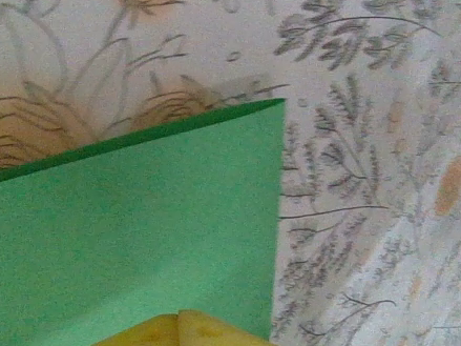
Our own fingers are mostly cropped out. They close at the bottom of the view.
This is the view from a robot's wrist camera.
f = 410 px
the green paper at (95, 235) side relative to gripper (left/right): Left.
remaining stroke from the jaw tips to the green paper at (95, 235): 9 millimeters.
